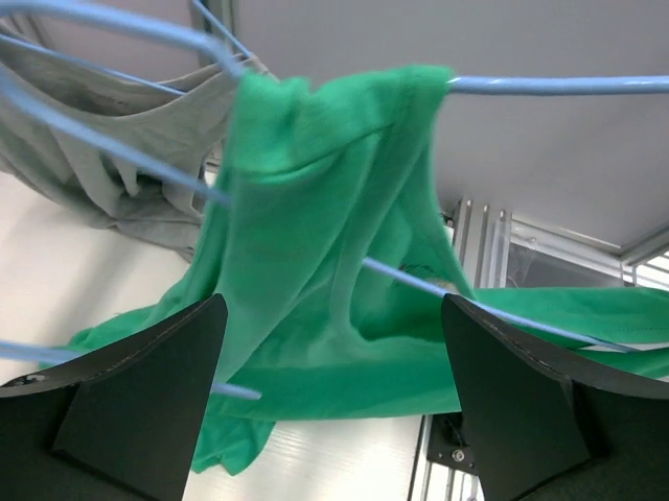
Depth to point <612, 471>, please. 2.4 in
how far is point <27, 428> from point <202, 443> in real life 18.3 in
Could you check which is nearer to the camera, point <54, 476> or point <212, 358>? Point <54, 476>
